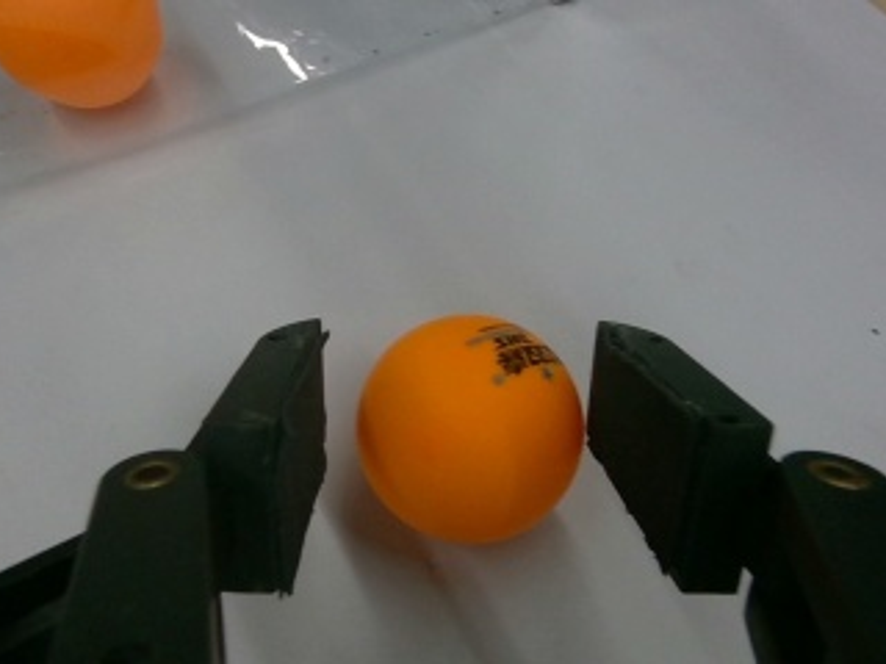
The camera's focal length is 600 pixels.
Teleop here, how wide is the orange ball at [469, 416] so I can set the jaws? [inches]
Roughly 1.3 in.

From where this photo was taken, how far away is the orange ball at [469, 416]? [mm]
Depth: 78 mm.

